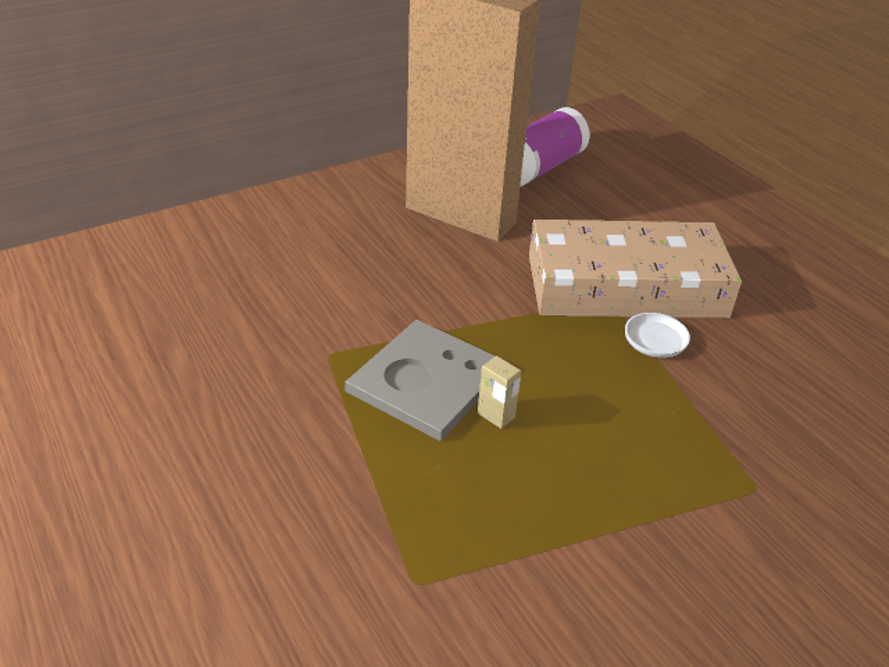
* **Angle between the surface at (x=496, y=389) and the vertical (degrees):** 0
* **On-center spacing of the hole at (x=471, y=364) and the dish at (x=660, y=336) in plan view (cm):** 18.8
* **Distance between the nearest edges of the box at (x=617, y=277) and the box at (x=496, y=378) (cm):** 13.5
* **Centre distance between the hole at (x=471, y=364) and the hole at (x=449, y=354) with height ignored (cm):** 2.4
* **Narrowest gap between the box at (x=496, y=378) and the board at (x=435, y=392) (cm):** 0.8
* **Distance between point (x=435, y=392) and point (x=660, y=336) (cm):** 23.7
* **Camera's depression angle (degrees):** 40
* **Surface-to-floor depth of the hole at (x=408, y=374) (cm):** 0.7
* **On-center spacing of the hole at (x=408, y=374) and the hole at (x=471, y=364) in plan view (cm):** 5.9
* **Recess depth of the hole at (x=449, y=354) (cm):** 0.7
